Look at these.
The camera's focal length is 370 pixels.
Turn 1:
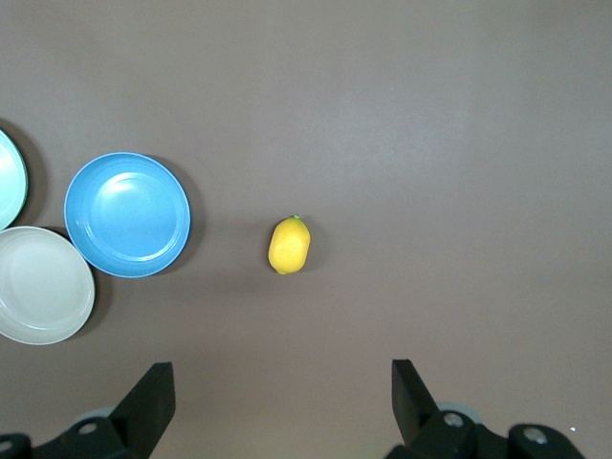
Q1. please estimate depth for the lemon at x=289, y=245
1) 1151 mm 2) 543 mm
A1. 2

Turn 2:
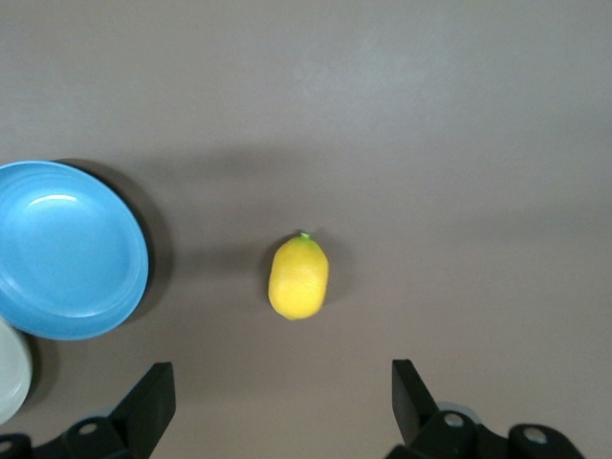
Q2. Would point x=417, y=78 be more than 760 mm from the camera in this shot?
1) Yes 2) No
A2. 2

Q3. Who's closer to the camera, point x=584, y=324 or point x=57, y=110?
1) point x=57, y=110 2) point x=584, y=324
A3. 1

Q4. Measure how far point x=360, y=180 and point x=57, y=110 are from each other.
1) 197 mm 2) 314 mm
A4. 2

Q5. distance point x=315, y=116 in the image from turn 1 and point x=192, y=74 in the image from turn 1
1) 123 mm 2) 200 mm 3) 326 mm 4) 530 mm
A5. 2

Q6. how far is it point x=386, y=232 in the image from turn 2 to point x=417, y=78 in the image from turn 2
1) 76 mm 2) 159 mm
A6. 2

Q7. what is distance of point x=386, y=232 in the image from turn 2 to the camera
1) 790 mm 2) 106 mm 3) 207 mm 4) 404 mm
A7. 4

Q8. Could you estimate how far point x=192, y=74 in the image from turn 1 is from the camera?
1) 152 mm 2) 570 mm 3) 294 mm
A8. 2

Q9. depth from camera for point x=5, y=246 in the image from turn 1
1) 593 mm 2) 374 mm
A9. 1

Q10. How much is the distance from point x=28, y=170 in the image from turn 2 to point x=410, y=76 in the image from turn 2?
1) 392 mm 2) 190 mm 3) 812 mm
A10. 1

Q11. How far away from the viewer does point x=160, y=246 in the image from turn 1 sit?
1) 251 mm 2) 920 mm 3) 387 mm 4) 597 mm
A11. 4

